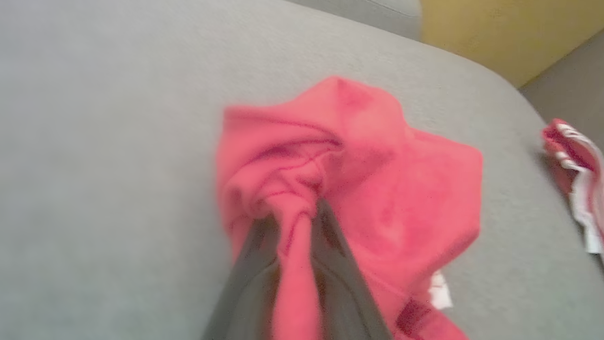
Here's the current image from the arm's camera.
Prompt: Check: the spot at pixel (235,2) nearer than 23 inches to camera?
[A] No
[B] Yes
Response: B

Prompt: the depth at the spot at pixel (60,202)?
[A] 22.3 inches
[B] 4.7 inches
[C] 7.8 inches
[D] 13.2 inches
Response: B

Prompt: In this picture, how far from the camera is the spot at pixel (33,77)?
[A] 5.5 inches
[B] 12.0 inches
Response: A

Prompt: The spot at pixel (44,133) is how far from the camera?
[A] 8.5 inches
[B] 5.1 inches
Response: B

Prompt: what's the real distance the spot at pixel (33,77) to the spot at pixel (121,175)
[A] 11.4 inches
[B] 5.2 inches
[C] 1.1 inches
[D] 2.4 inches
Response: D

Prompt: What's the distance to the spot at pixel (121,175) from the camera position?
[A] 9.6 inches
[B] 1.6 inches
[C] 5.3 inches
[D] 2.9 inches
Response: C

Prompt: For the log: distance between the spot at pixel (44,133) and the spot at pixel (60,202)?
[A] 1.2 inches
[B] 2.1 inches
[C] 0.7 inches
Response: A

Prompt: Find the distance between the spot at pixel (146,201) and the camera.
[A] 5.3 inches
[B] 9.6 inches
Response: A

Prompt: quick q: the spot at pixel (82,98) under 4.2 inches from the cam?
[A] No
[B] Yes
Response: A

